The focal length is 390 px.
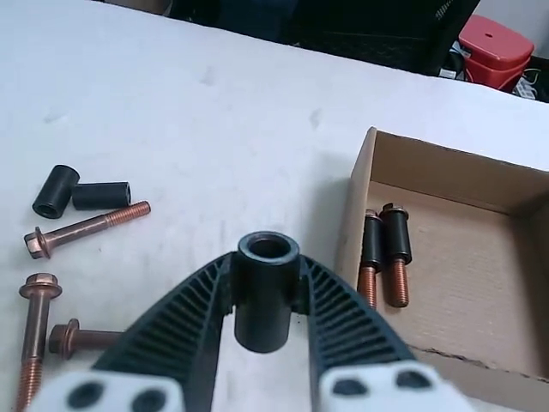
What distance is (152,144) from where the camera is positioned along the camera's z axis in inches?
12.45

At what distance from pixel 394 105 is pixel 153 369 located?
363mm

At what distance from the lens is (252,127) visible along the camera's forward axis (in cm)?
34.4

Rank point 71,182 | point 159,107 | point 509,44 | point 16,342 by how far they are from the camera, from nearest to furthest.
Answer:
point 16,342 → point 71,182 → point 159,107 → point 509,44

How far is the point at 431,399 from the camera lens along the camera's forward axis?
7.1 cm

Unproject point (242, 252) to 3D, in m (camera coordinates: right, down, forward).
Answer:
(-0.013, 0.015, 0.124)

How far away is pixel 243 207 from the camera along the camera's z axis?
0.285 meters

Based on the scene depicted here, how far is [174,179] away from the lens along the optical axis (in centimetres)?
29.5

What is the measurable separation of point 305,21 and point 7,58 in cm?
46.8

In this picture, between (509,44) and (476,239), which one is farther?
(509,44)

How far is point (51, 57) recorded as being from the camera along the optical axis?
14.94 inches

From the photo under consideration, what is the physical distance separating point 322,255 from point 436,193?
10.8 centimetres

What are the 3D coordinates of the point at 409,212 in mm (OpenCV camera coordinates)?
(97, 5, 297)

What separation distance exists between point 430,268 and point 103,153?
0.850 ft

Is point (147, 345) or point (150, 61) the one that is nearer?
point (147, 345)

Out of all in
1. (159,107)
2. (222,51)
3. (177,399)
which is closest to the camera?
(177,399)

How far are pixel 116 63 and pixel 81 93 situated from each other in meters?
0.056

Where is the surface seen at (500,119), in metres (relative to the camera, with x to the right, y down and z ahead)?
(0.221, -0.087, 0.393)

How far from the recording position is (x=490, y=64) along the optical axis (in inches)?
55.66

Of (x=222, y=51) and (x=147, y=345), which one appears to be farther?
(x=222, y=51)

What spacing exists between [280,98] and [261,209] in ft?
0.458

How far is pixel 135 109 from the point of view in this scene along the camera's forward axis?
1.123 ft

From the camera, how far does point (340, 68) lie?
1.380 ft
